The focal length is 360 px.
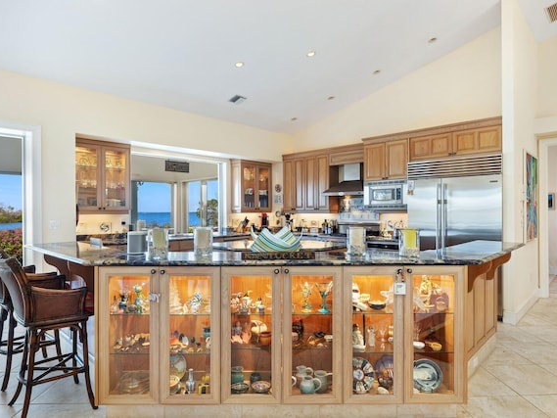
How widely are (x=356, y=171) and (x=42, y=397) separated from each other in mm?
5472

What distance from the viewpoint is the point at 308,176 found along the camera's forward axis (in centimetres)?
707

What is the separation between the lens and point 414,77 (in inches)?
234

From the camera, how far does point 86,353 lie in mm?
2487

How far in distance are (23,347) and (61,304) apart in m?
0.85

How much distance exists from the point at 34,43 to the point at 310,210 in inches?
193

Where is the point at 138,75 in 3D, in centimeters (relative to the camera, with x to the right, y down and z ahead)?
(-179, -170, 461)

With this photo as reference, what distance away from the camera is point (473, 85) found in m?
5.35

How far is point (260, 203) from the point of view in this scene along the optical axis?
24.4 ft

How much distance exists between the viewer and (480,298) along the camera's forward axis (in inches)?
118

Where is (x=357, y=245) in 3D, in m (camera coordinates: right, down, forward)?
(0.54, 0.25, 2.45)

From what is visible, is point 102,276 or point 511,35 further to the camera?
point 511,35

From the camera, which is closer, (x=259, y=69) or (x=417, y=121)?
(x=259, y=69)

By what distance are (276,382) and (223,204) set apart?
5275 millimetres

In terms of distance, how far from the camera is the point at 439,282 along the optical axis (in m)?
2.27

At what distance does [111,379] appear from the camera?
7.42 ft

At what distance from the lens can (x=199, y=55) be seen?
14.3ft

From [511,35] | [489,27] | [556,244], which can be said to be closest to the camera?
[511,35]

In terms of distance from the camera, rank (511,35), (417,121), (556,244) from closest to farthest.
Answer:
(511,35), (417,121), (556,244)

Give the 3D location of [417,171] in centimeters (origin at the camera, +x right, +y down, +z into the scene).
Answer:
(207, -55, 531)

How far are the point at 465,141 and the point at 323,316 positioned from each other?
13.1ft

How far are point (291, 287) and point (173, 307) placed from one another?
758 millimetres

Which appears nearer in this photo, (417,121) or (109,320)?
(109,320)
